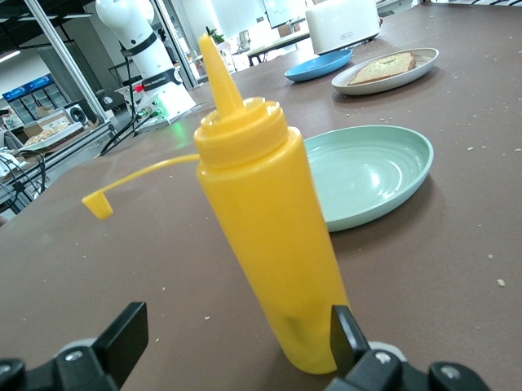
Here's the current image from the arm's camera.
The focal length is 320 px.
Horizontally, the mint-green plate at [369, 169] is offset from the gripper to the right.
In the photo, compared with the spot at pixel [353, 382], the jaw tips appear higher.
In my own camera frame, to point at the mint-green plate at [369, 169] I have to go up.
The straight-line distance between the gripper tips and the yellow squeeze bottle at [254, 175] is 8 centimeters.
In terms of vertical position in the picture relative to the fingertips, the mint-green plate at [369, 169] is further up.
